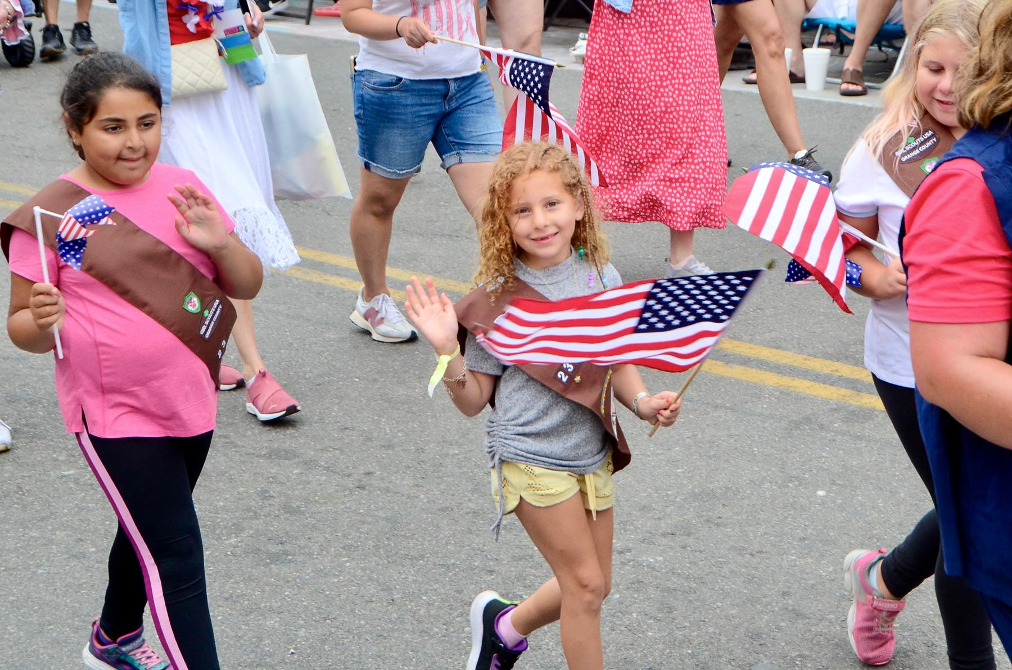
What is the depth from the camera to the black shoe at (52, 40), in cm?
1117.2
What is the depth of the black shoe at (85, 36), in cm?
1146.9
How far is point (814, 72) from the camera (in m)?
9.398
